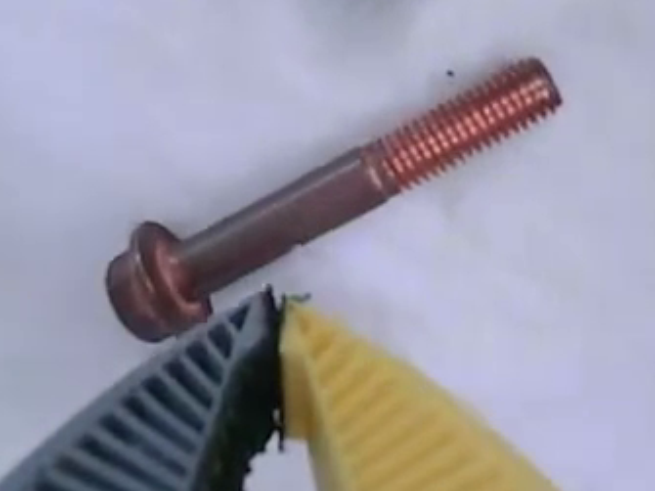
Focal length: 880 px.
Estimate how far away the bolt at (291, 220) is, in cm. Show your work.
Actual size ≈ 7.8 cm
Endpoints: (110, 301), (560, 101)
Size in the image = √((560 - 110)² + (301 - 101)²) = 492 px
Distance = focal length · actual size / size in the image = 880 · 7.8 / 492 = 14.0 cm
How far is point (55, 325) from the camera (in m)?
0.152
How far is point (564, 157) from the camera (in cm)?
13.7
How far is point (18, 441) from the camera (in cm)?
16.0
